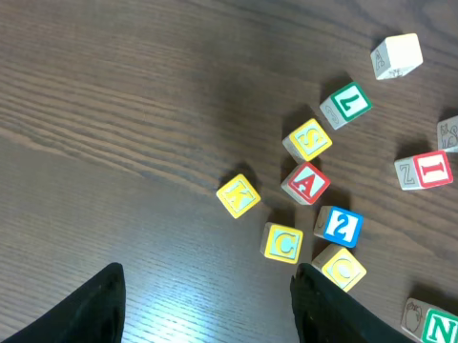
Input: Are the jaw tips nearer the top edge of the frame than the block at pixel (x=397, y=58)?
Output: No.
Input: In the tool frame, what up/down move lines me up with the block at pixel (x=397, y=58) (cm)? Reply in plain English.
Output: The gripper's vertical error to the block at pixel (x=397, y=58), expressed in its own frame, is 4.1 cm up.
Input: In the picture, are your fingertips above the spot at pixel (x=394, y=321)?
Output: Yes.
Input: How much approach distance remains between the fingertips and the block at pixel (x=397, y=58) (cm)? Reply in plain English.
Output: The remaining forward travel before the fingers are even with the block at pixel (x=397, y=58) is 23.5 cm.
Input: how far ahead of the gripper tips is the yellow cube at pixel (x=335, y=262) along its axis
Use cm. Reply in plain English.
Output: The along-axis distance from the fingertips to the yellow cube at pixel (x=335, y=262) works out to 13.8 cm.
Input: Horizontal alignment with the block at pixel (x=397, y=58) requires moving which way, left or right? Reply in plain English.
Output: The block at pixel (x=397, y=58) is positioned to the gripper's right.
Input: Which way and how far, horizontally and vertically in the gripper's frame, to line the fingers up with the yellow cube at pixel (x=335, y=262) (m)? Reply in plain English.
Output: The in-plane displacement from the gripper axis to the yellow cube at pixel (x=335, y=262) amounts to 0.115 m right and 0.119 m down.
